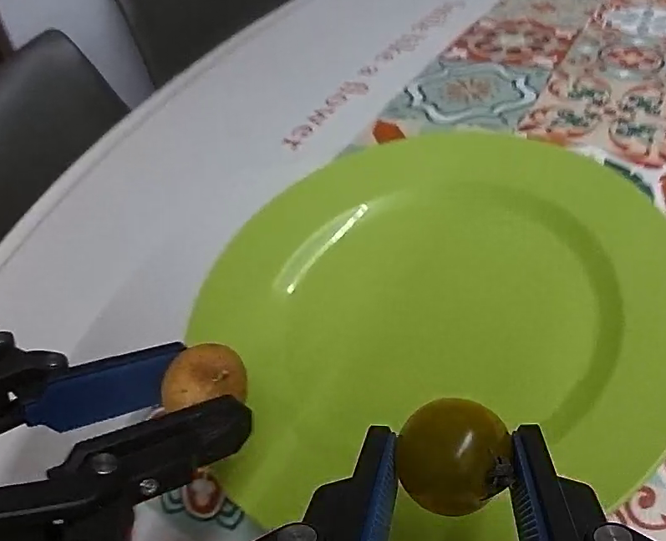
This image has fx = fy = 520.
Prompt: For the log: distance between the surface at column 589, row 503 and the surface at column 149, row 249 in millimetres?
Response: 303 mm

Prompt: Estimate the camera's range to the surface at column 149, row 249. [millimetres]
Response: 326 mm

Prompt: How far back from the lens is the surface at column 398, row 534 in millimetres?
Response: 147 mm

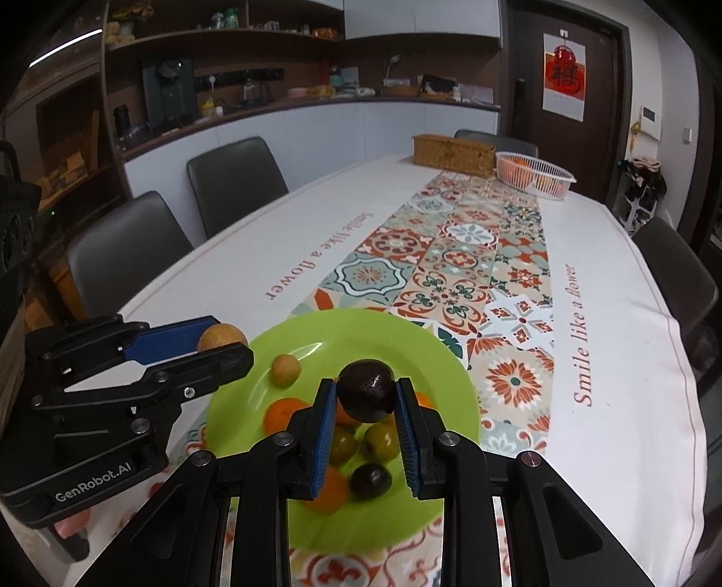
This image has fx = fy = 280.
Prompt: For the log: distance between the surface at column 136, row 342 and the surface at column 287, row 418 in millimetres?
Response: 112 mm

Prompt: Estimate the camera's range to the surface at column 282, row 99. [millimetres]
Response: 1313 mm

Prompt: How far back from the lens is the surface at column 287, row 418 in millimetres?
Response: 178 mm

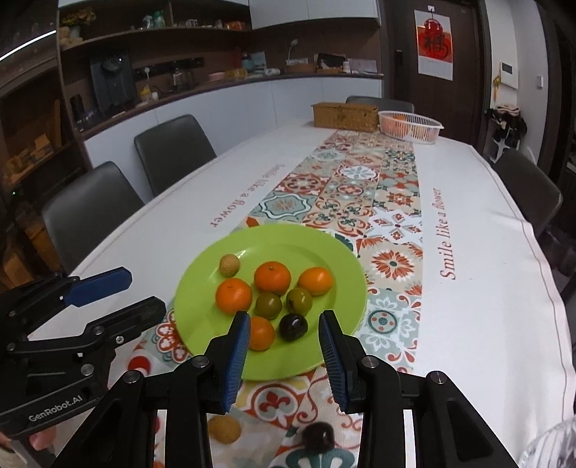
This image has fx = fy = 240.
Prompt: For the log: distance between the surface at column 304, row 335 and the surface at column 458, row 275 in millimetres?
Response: 227 mm

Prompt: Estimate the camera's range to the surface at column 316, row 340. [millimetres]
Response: 204 mm

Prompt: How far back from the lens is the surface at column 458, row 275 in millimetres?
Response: 259 mm

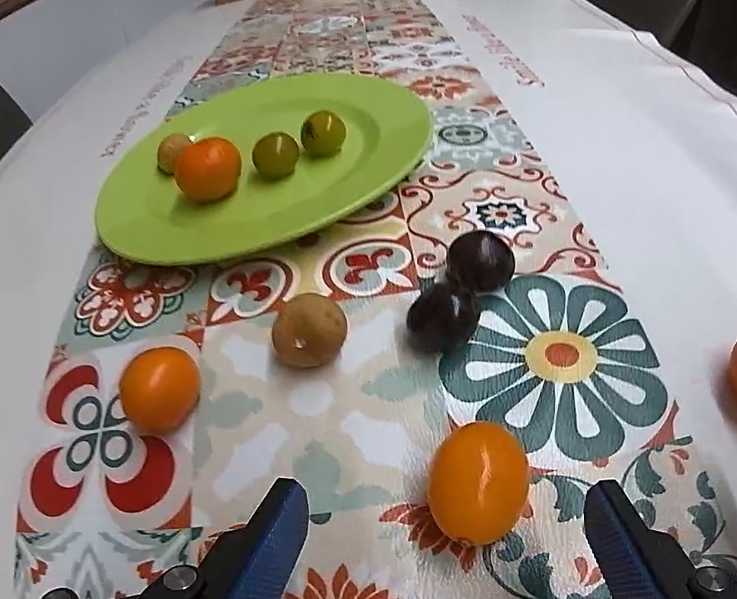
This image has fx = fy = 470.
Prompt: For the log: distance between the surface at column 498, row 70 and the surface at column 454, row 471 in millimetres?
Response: 380 mm

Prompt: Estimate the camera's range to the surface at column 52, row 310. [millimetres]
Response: 238 mm

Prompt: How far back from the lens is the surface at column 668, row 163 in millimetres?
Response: 270 mm

